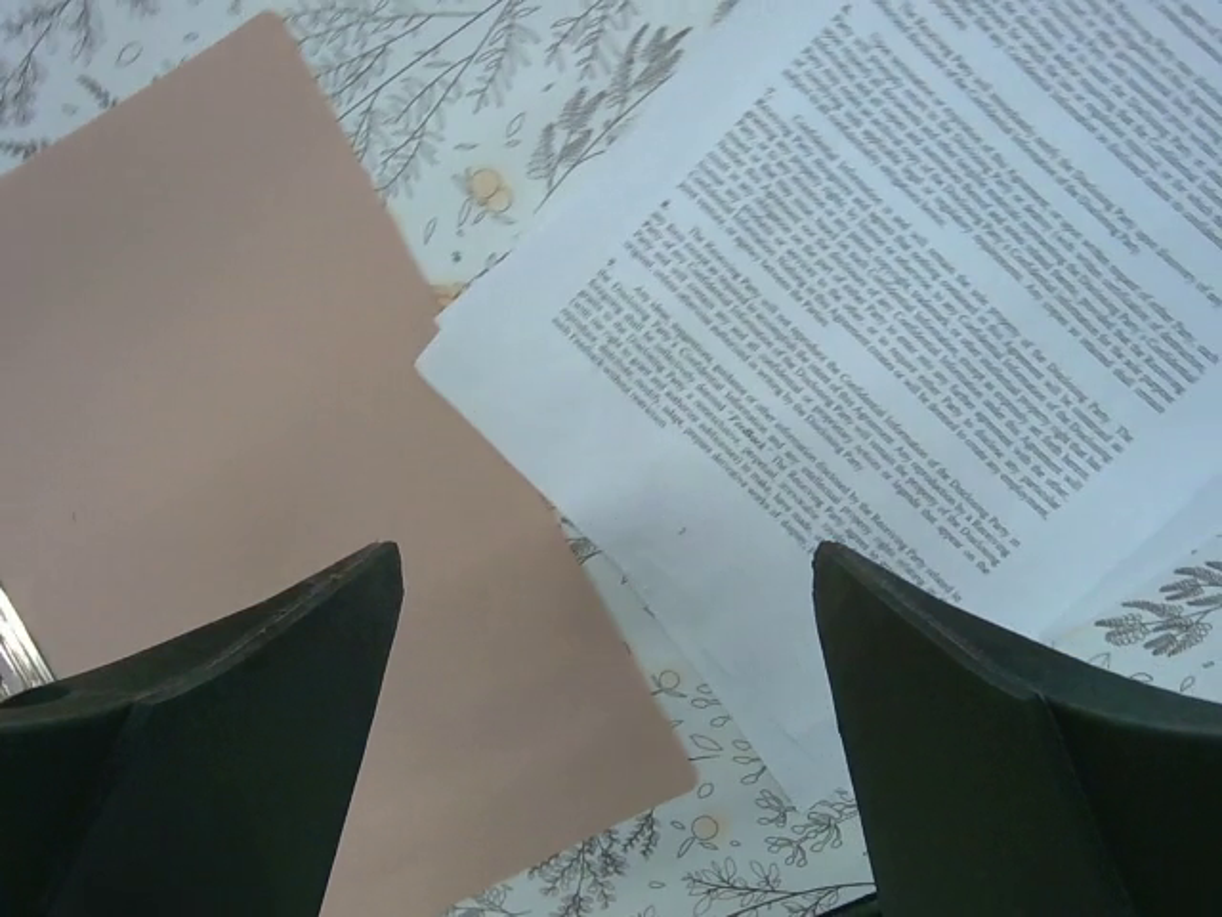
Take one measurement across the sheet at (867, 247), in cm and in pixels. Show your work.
Physical span ≈ 21.1 cm
Opposite edges: (700, 60), (1136, 546)
Span in the image = √((1136 − 700)² + (546 − 60)²) = 653 px
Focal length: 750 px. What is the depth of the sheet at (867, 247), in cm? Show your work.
Distance = focal length × physical span / span in the image = 750 × 21.1 / 653 = 24.2 cm
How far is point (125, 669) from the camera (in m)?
0.084
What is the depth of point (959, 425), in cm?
24.1
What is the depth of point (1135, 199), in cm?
23.1
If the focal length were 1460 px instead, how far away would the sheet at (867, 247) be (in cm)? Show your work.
Distance = focal length × physical span / span in the image = 1460 × 21.1 / 653 = 47.2 cm
